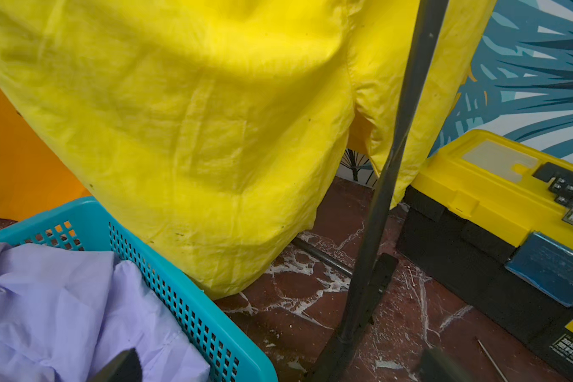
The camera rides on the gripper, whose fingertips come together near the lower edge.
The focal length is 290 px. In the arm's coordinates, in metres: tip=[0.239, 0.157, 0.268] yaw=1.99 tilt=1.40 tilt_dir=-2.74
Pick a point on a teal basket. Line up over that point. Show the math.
Teal basket: pixel (77, 227)
Spot straight below the gripper: below the picture
Gap right in the picture: about -0.257 m
Gap up in the picture: about 0.238 m
Picture right, in the arm's axes = (cos(yaw), sin(yaw)) = (cos(1.99), sin(1.99)) = (-0.407, 0.913)
Picture up, in the arm's axes = (-sin(yaw), cos(yaw)) = (-0.913, -0.407)
Move = gap right * picture right + gap up * picture up = -0.257 * (-0.407, 0.913) + 0.238 * (-0.913, -0.407) = (-0.113, -0.332) m
Goal = tip + move = (0.239, 0.157) + (-0.113, -0.332) = (0.126, -0.175) m
Length of the move = sqrt((-0.113)^2 + (-0.332)^2) = 0.351 m
Lined up already (within 0.02 m)? 0.351 >= 0.02, so no
